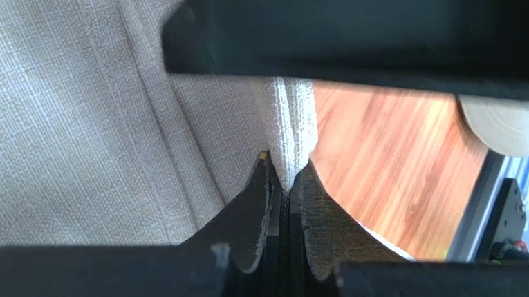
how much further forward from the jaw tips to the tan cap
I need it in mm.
154 mm

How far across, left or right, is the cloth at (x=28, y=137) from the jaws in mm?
left: 77 mm

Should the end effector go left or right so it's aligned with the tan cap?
right

